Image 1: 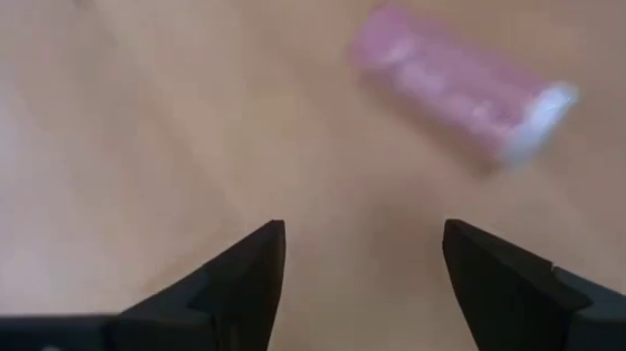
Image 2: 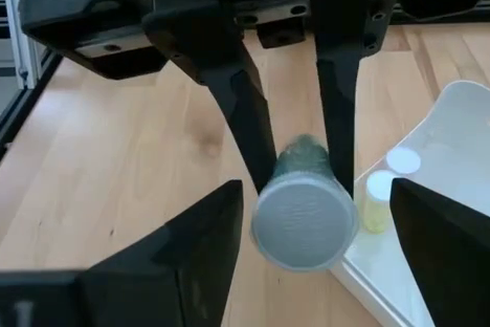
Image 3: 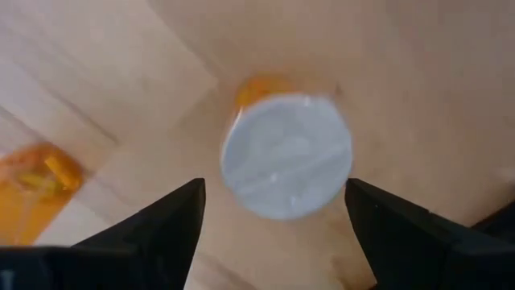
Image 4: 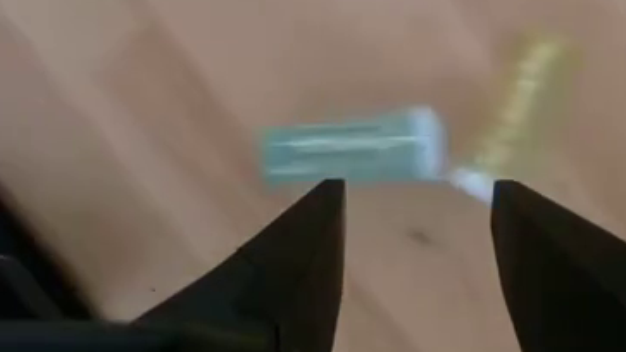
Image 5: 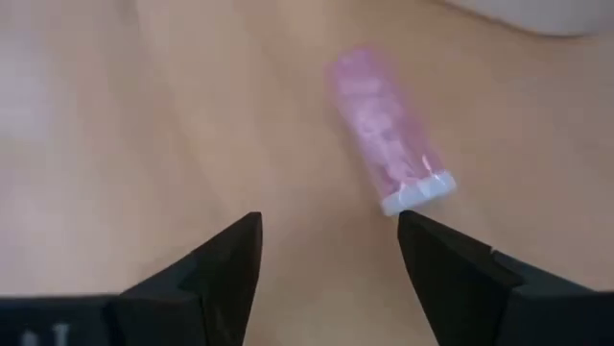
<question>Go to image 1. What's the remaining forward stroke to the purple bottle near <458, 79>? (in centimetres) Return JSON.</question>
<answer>{"value_cm": 3.6}</answer>
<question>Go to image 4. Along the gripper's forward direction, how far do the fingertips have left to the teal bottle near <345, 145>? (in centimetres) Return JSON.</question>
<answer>{"value_cm": 8.3}</answer>
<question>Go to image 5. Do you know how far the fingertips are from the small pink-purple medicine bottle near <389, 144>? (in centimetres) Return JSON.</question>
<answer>{"value_cm": 4.6}</answer>
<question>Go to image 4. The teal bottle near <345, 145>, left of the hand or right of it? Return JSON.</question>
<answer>{"value": "left"}</answer>
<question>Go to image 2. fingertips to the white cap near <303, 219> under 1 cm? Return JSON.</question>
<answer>{"value": false}</answer>
